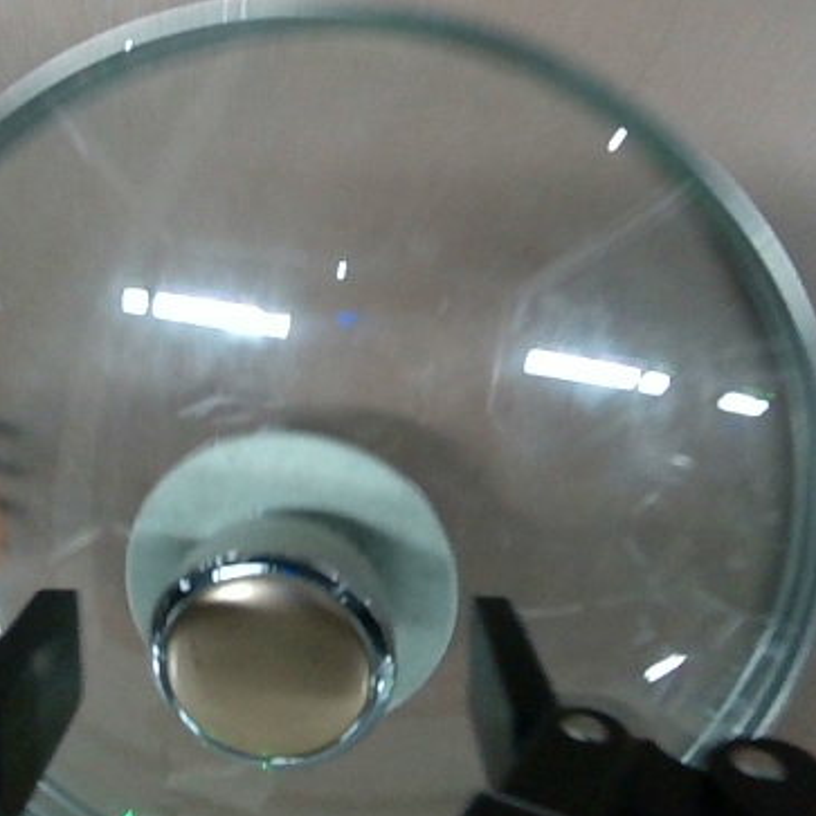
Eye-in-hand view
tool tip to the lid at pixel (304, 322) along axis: 1.9 inches.
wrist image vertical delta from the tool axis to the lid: Up by 2.4 inches.
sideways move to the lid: Right by 0.2 inches.
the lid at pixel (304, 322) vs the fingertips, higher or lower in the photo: Higher.
